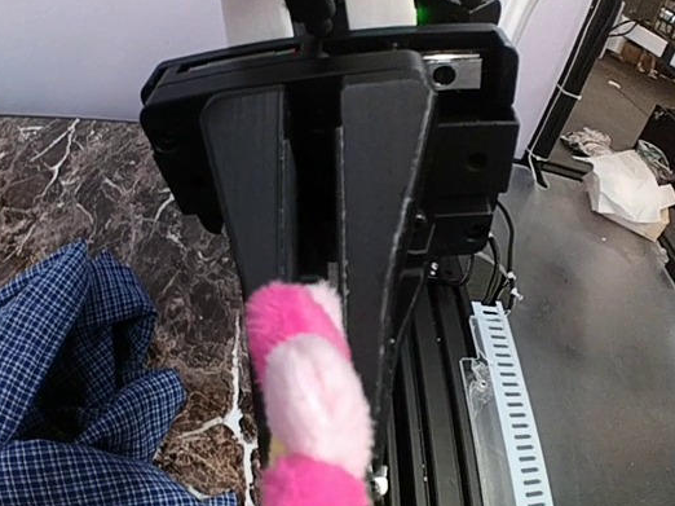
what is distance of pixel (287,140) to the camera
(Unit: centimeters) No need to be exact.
9 centimetres.
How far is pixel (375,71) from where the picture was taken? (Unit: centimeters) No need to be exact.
9 centimetres.
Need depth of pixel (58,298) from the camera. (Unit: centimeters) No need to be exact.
25 centimetres.
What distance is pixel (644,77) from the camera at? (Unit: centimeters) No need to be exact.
542 centimetres.
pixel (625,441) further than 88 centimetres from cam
Nope.
